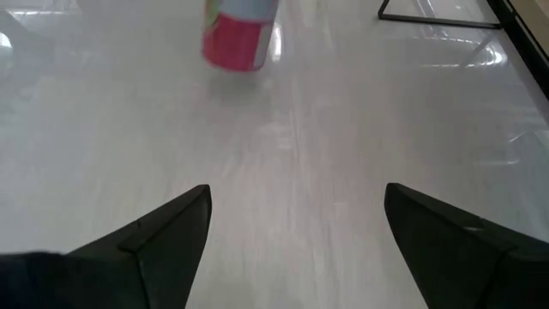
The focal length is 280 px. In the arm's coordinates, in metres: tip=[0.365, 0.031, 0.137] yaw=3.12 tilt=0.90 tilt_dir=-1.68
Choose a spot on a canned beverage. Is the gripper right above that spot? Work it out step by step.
Canned beverage: at (238, 18)
Spot straight below the gripper: (269, 262)
Offset right in the image ≈ -0.036 m
Offset up in the image ≈ 0.180 m
Image right, in the arm's axes = (cos(yaw), sin(yaw)) = (cos(3.12), sin(3.12)) = (-1.000, 0.022)
Image up, in the arm's axes = (-sin(yaw), cos(yaw)) = (-0.022, -1.000)
Move = offset right × image right + offset up × image up = -0.036 × (-1.000, 0.022) + 0.180 × (-0.022, -1.000) = (0.032, -0.181) m
Goal = tip + move = (0.365, 0.031) + (0.032, -0.181) = (0.397, -0.150) m
Length of the move = √(0.032² + (-0.181)²) = 0.184 m
Lined up (within 0.02 m)? 0.184 ≥ 0.02, so no
